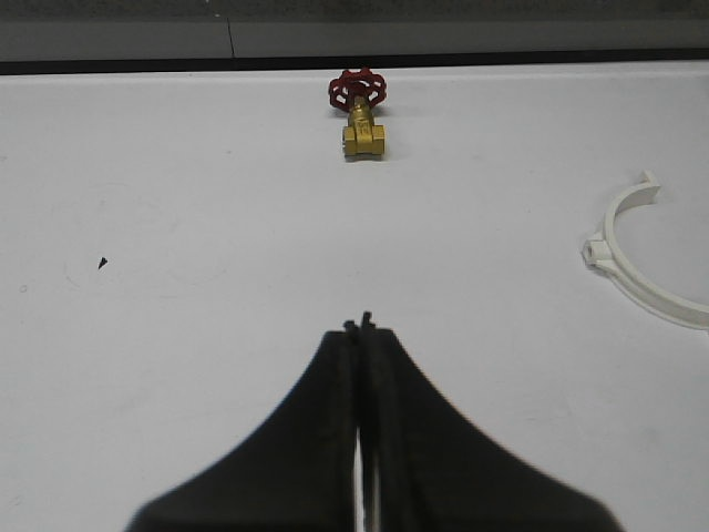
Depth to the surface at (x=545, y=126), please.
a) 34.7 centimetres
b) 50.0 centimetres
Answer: b) 50.0 centimetres
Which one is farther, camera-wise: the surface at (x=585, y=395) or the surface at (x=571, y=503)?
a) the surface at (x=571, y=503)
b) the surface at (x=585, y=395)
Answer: b) the surface at (x=585, y=395)
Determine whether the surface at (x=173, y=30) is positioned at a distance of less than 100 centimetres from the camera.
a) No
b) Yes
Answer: b) Yes
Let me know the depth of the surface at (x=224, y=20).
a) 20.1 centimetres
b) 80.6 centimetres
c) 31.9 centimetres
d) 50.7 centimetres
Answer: d) 50.7 centimetres
